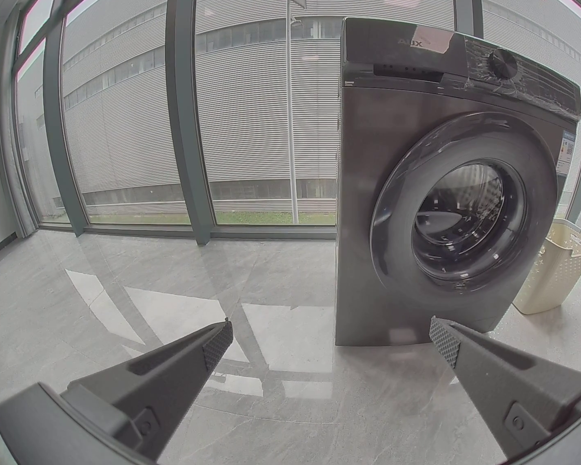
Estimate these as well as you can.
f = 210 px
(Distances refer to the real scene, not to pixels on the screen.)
Straight-line distance, the spot at pixel [429, 384] to the spot at pixel [164, 93]: 175.4 centimeters.
The spot at pixel [236, 273] lies at roughly 103.0 centimeters from the camera.
Ranking the spot at pixel [518, 195] and the spot at pixel [164, 93] by depth, the farther comes out as the spot at pixel [164, 93].
In terms of distance to the camera, between the spot at pixel [176, 170] and the spot at pixel [317, 75] the larger belongs to the spot at pixel [176, 170].
